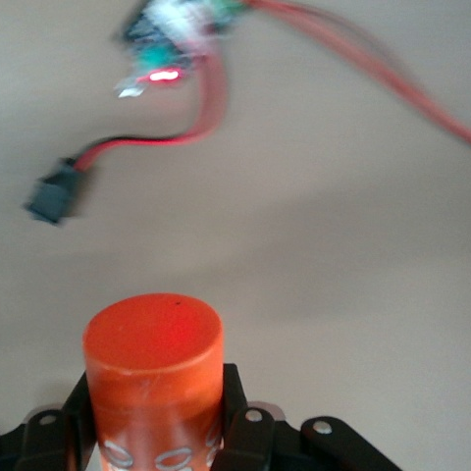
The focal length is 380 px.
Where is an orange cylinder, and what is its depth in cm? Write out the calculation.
Location: (154, 345)
Opposite edges: (87, 382), (222, 382)
Size in pixels = 222 - 87 = 135 px
Actual size ≈ 4.2 cm
Distance = focal length · actual size / size in pixels = 380 · 4.2 / 135 = 11.8 cm
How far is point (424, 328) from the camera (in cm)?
25.3
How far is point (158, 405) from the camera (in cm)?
10.8
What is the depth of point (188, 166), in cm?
20.9
